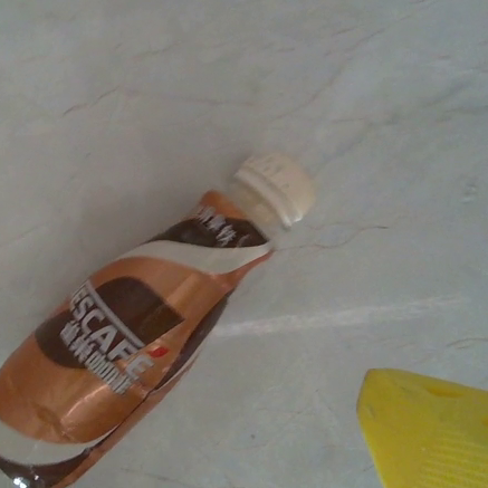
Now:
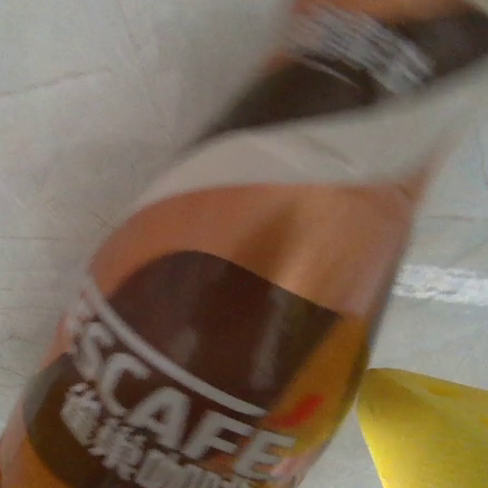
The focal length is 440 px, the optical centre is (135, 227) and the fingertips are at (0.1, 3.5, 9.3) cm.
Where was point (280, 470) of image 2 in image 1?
[144, 377]
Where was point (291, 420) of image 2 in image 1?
[153, 354]
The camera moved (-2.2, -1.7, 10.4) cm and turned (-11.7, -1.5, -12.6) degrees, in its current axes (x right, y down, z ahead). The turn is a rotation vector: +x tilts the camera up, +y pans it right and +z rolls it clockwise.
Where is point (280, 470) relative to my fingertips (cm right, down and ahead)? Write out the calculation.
In image 1: (144, 377)
Lens distortion: small
Corrected for the turn = (144, 377) rotated by (11.7, 1.5, 12.6) degrees = (133, 282)
Disparity in y = 282 - 470 = -188 px
Pixels from centre = 282 - 227 = 55 px
Depth = (focal length × move down - pixels from centre × move ahead) / disparity = (440 × (-1.7) - 55 × 10.4) / (-188) = (-748 - 572) / (-188) = -1320 / (-188) = 7.0 cm
Right of the camera = (x - centre x) × depth / focal length = (280 - 135) × 7.0 / 440 = 2.3 cm
Down from the camera = (y - centre y) × depth / focal length = (470 - 227) × 7.0 / 440 = 3.9 cm
Offset = (right, down, depth) - fingertips = (2.3, 3.9, 7.0) - (0.1, 3.5, 9.3) = (2.2, 0.4, -2.3) cm
Between the fingers? maybe
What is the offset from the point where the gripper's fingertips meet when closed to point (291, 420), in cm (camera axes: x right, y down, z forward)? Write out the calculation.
In image 1: (153, 354)
Lens distortion: small
Corrected for the turn = (153, 354) rotated by (11.7, 1.5, 12.6) degrees = (146, 264)
Disparity in y = 264 - 420 = -156 px
Pixels from centre = 264 - 227 = 37 px
Depth = (focal length × move down - pixels from centre × move ahead) / disparity = (440 × (-1.7) - 37 × 10.4) / (-156) = (-748 - 384.8) / (-156) = -1132.8 / (-156) = 7.3 cm
Right of the camera = (x - centre x) × depth / focal length = (291 - 135) × 7.3 / 440 = 2.6 cm
Down from the camera = (y - centre y) × depth / focal length = (420 - 227) × 7.3 / 440 = 3.2 cm
Offset = (right, down, depth) - fingertips = (2.6, 3.2, 7.3) - (0.1, 3.5, 9.3) = (2.5, -0.3, -2.0) cm
Between the fingers? maybe
